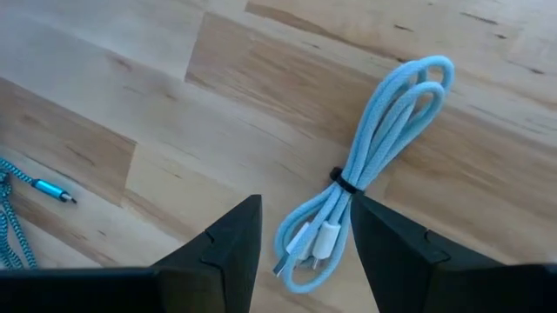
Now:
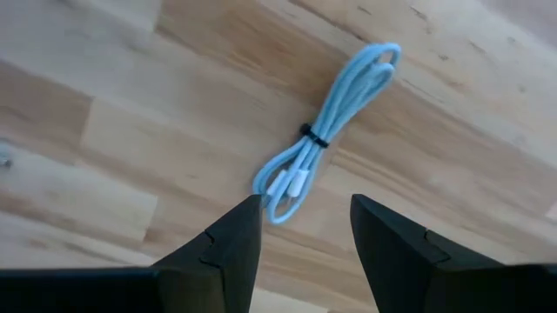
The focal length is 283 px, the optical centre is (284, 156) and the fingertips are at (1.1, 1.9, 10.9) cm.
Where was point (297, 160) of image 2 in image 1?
[321, 211]
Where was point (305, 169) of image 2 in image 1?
[335, 223]
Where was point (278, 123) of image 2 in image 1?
[304, 167]
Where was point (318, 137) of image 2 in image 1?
[348, 183]
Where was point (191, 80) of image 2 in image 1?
[218, 124]
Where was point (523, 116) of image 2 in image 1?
out of view
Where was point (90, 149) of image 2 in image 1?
[132, 191]
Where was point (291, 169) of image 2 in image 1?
[314, 221]
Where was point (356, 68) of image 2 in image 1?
[388, 92]
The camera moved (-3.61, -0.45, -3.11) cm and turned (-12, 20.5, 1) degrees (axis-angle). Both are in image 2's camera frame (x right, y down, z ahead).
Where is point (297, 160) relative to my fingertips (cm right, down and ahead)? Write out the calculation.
Match in image 1: (321, 211)
Lens distortion: small
With the camera's turn undone = (321, 211) rotated by (12, -20.5, -1) degrees = (219, 151)
Disparity in x = 219 − 297 = -78 px
Pixels from centre = 219 − 284 = -65 px
Depth = (focal length × move right − pixels from centre × move ahead) ÷ disparity = (283 × (-3.61) − (-65) × (-3.11)) ÷ (-78) = (-1021.63 − 202.15) ÷ (-78) = -1223.78 ÷ (-78) = 15.7 cm
Right of the camera = (x − centre x) × depth ÷ focal length = (297 − 284) × 15.7 ÷ 283 = 0.7 cm
Down from the camera = (y − centre y) × depth ÷ focal length = (160 − 156) × 15.7 ÷ 283 = 0.2 cm
From the fingertips = (right, down, depth) − fingertips = (0.7, 0.2, 15.7) − (1.1, 1.9, 10.9) = (-0.4, -1.7, 4.8) cm
Between the fingers? no
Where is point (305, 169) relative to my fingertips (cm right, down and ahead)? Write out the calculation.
Match in image 1: (335, 223)
Lens distortion: small
With the camera's turn undone = (335, 223) rotated by (12, -20.5, -1) degrees = (233, 162)
Disparity in x = 233 − 305 = -72 px
Pixels from centre = 233 − 284 = -51 px
Depth = (focal length × move right − pixels from centre × move ahead) ÷ disparity = (283 × (-3.61) − (-51) × (-3.11)) ÷ (-72) = (-1021.63 − 158.61) ÷ (-72) = -1180.24 ÷ (-72) = 16.4 cm
Right of the camera = (x − centre x) × depth ÷ focal length = (305 − 284) × 16.4 ÷ 283 = 1.2 cm
Down from the camera = (y − centre y) × depth ÷ focal length = (169 − 156) × 16.4 ÷ 283 = 0.8 cm
From the fingertips = (right, down, depth) − fingertips = (1.2, 0.8, 16.4) − (1.1, 1.9, 10.9) = (0.1, -1.1, 5.5) cm
Between the fingers? no
